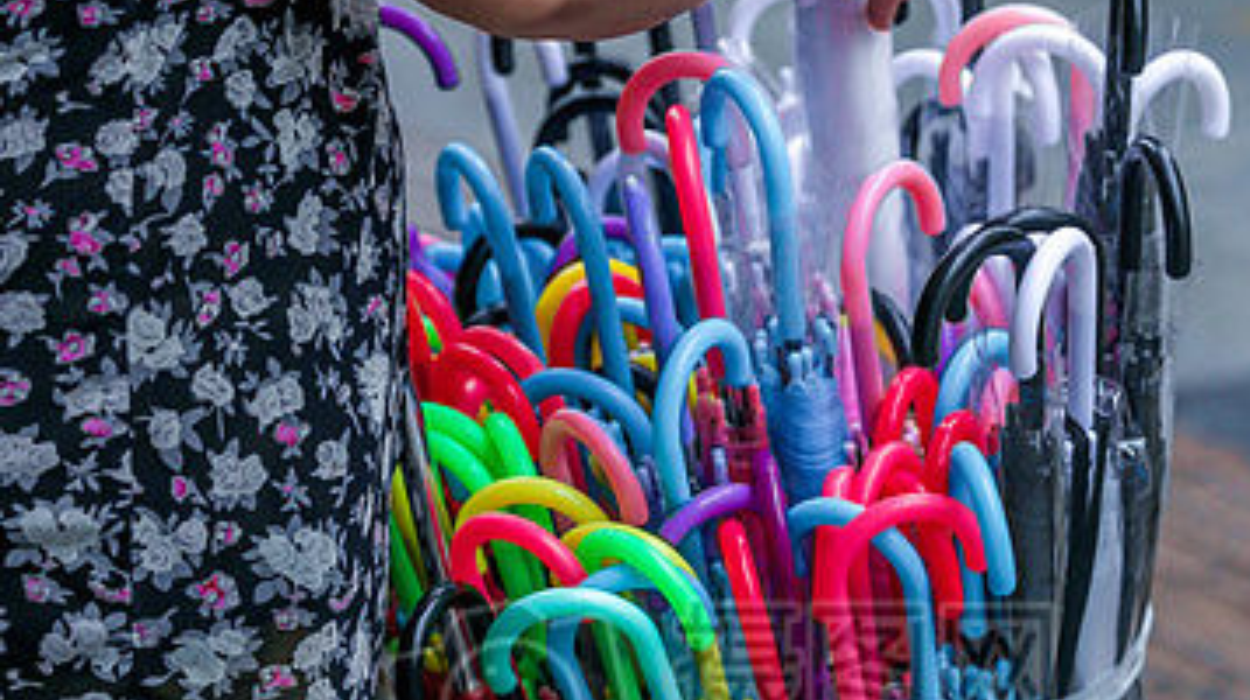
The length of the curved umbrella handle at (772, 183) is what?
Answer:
Measured along its longest side, the curved umbrella handle at (772, 183) is about 15.4 centimetres.
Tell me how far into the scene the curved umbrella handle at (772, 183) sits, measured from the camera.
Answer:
The distance from the camera to the curved umbrella handle at (772, 183) is 221.7 centimetres.
